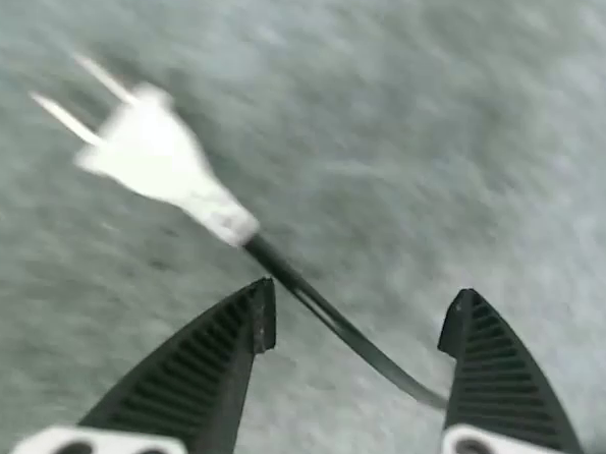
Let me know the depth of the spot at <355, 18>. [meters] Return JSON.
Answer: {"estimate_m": 0.124}
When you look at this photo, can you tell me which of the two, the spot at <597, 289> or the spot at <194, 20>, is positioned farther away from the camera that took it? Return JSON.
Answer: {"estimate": "spot at <597, 289>"}
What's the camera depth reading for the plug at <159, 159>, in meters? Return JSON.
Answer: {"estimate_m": 0.119}
